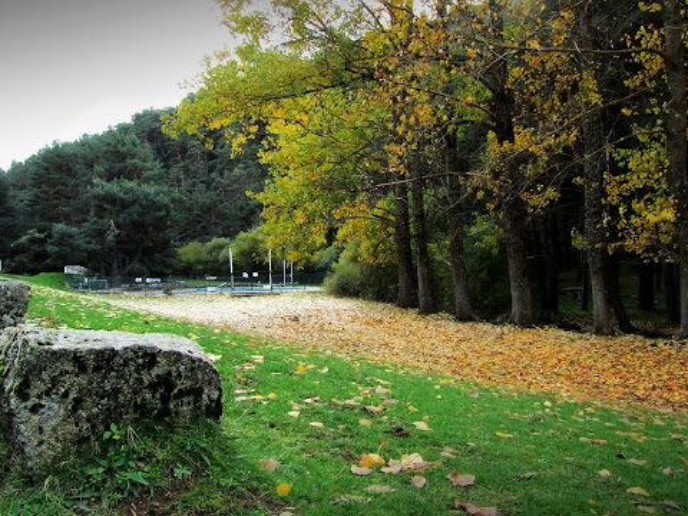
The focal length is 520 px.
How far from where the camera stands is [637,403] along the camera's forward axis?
788 centimetres

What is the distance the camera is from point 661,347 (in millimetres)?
11284

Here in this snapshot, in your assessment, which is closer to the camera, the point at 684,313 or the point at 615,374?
the point at 615,374

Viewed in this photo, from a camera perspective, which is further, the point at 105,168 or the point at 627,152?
the point at 105,168

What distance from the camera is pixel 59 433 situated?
2.86 metres

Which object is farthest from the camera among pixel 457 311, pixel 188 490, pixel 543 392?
pixel 457 311

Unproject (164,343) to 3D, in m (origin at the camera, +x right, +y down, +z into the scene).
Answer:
(-1.18, 0.56, 3.42)

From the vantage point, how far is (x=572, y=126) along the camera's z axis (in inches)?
406

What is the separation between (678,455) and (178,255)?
49405mm

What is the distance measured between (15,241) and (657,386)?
52.8 metres

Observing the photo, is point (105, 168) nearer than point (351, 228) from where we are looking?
No

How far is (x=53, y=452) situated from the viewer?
2.84 metres

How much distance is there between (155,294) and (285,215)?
17389mm

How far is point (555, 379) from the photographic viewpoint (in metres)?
9.26

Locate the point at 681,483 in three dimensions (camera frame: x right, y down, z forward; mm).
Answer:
(2676, 1790, 4164)

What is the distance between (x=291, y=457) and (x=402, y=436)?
1298 mm

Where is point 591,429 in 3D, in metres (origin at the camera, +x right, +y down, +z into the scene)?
(2.78, 1.93, 5.91)

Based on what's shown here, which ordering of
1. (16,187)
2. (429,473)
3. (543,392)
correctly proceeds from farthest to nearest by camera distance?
1. (16,187)
2. (543,392)
3. (429,473)

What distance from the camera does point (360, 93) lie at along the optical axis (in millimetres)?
8844

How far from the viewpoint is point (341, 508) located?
3024 mm

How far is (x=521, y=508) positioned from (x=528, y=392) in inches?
196

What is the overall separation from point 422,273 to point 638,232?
782 cm

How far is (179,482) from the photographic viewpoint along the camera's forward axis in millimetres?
2984
